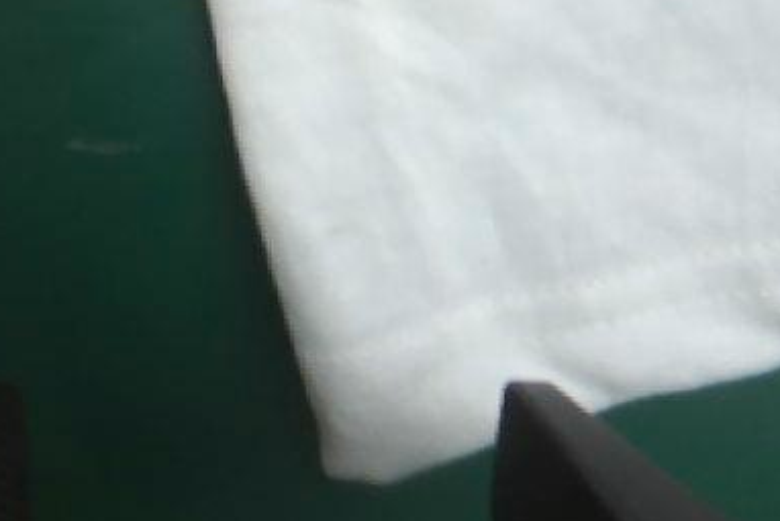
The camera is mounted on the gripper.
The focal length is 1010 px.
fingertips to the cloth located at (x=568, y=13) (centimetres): 7
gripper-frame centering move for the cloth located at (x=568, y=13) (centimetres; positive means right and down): (4, -5)
